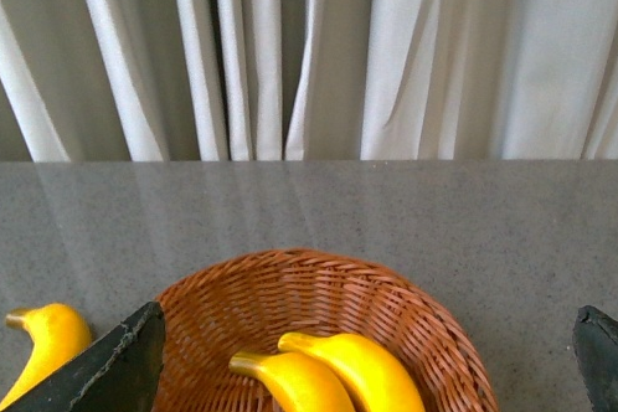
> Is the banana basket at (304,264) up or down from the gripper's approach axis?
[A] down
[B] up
[A]
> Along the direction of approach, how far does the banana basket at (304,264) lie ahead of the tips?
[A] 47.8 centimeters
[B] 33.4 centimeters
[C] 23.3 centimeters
[C]
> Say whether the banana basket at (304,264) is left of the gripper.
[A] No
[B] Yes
[B]
